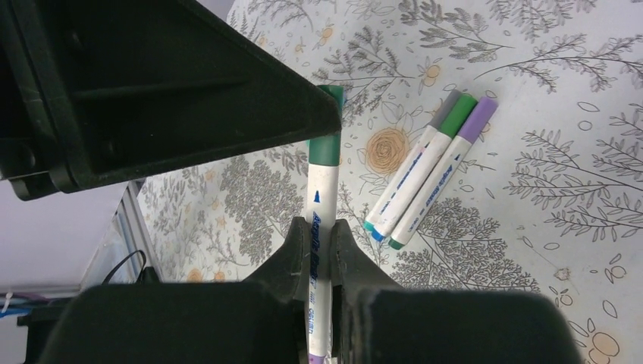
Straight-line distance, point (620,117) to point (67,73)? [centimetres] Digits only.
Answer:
25.0
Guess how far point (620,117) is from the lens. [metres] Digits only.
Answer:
0.180
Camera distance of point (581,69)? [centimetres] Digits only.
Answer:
19.5
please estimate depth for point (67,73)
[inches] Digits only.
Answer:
3.3
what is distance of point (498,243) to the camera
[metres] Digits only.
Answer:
0.206
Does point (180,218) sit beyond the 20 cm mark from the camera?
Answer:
yes
